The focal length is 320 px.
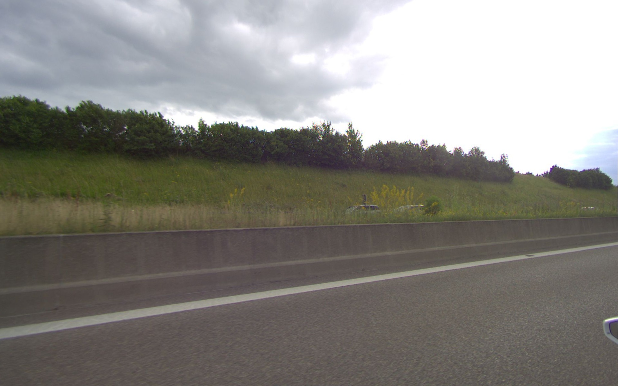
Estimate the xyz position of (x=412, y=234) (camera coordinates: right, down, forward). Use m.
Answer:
(2.42, 0.89, 7.56)

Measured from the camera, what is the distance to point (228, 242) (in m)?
5.34

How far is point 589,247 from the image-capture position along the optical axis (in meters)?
10.2

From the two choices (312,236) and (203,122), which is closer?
(312,236)

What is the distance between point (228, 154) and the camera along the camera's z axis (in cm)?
4089

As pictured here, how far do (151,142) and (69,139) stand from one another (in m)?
8.14

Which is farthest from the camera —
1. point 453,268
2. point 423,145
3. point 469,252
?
point 423,145

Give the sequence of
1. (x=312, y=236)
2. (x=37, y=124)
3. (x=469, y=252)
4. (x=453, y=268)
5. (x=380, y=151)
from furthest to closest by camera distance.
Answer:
(x=380, y=151) → (x=37, y=124) → (x=469, y=252) → (x=453, y=268) → (x=312, y=236)

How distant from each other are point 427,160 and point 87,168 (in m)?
55.6

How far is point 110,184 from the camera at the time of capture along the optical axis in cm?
2976

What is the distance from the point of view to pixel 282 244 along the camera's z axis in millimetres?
5784

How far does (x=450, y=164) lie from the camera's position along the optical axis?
64297mm

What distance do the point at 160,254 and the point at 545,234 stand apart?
11.9 meters

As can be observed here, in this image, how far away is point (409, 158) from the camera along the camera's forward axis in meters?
57.2

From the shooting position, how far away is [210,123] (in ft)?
140

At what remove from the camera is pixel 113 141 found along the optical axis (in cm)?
3518

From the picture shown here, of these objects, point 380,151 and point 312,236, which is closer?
point 312,236

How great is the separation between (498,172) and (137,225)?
260 feet

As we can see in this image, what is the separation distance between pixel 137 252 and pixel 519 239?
10.5 m

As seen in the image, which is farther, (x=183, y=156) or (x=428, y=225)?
(x=183, y=156)

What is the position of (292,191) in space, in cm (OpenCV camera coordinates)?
(-228, -46, 3863)

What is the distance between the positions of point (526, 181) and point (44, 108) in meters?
92.4

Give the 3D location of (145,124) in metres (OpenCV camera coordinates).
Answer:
(-18.92, -7.81, 36.08)
